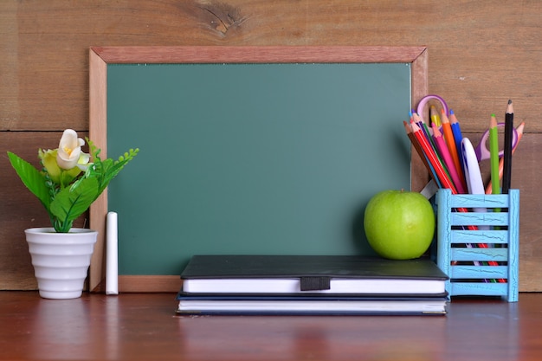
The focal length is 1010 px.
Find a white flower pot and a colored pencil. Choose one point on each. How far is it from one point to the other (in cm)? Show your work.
White flower pot: pixel (61, 260), depth ≈ 91.1 cm
Colored pencil: pixel (435, 163), depth ≈ 93.0 cm
Gap across the image ≈ 35.1 cm
Depth gap = 93.0 − 91.1 = 1.9 cm
Straight-line distance = √(gap across the image² + depth gap²) = √(35.1² + 1.9²) = 35.2 cm
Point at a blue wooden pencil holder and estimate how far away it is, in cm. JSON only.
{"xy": [479, 243], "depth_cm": 91.9}
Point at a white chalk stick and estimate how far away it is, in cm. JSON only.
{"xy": [112, 254], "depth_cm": 94.6}
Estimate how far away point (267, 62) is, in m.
0.973
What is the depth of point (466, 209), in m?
0.928
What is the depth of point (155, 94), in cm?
97.3
